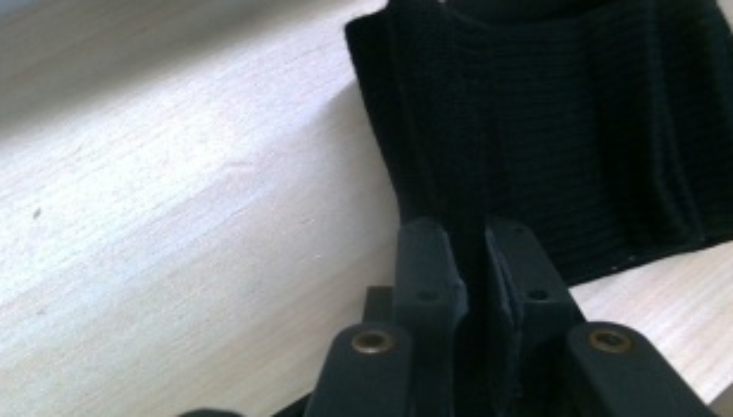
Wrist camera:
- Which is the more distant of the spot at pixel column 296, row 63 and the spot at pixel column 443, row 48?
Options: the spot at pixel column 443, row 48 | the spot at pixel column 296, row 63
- the spot at pixel column 296, row 63
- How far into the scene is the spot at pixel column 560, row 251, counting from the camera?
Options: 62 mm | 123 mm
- 123 mm
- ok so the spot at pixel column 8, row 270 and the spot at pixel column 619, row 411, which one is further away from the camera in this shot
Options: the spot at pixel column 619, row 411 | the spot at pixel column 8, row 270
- the spot at pixel column 8, row 270
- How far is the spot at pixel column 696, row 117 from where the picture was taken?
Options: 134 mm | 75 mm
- 134 mm
